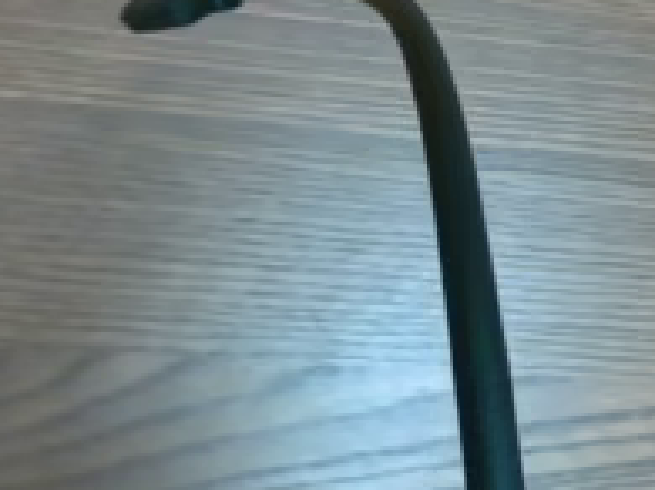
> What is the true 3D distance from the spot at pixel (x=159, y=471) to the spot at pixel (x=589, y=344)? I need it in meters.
0.174
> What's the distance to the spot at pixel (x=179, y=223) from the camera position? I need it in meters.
0.427
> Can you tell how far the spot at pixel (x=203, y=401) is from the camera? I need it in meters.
0.417
